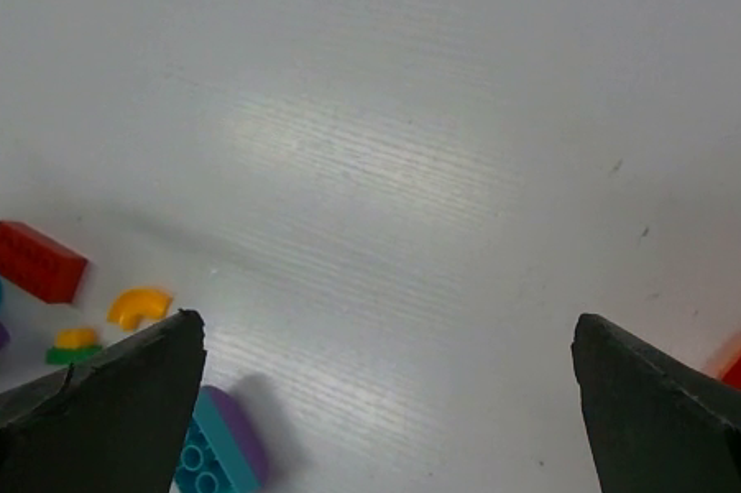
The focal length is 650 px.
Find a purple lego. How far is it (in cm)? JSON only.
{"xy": [225, 405], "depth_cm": 36.0}
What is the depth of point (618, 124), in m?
0.32
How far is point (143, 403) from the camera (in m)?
0.12
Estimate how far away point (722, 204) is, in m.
0.30
